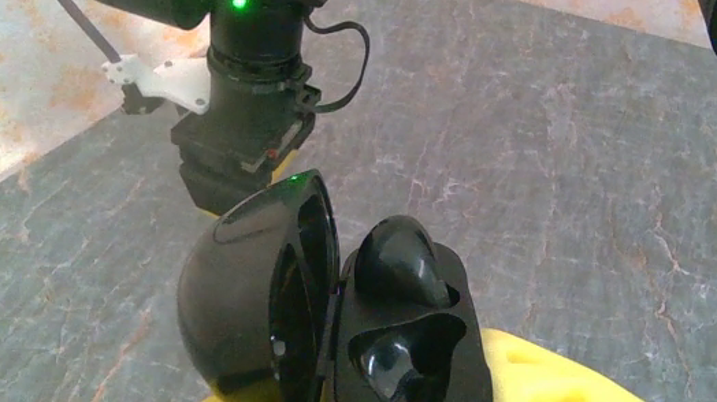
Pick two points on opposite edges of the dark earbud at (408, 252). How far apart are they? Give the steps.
Physical size ≈ 1.2 cm
Edges: (400, 300), (414, 221)
Size in pixels = √((414 − 400)² + (300 − 221)²) = 80 px
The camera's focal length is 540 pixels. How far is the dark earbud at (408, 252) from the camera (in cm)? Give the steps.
Distance = focal length × physical size ÷ size in pixels = 540 × 1.2 ÷ 80 = 8.1 cm
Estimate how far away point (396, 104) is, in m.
0.568
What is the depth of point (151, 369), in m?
0.366
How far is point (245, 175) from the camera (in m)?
0.361
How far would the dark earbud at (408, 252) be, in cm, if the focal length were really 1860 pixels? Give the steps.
Distance = focal length × physical size ÷ size in pixels = 1860 × 1.2 ÷ 80 = 27.9 cm
